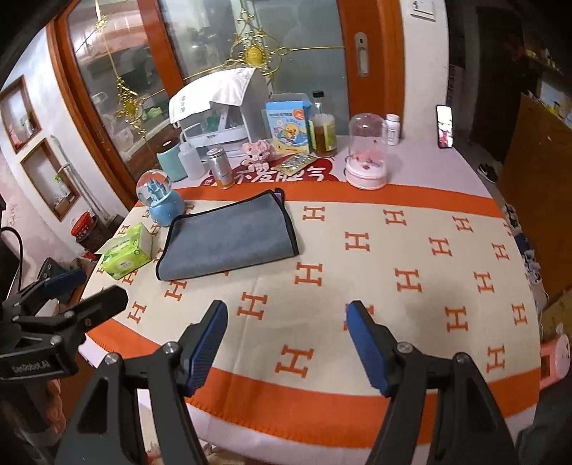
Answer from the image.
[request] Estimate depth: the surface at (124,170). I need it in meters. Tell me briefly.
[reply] It's roughly 1.060 m from the lens.
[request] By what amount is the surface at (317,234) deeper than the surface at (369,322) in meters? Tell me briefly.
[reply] 0.330 m behind.
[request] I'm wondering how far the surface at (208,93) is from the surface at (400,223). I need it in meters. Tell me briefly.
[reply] Just about 0.616 m.
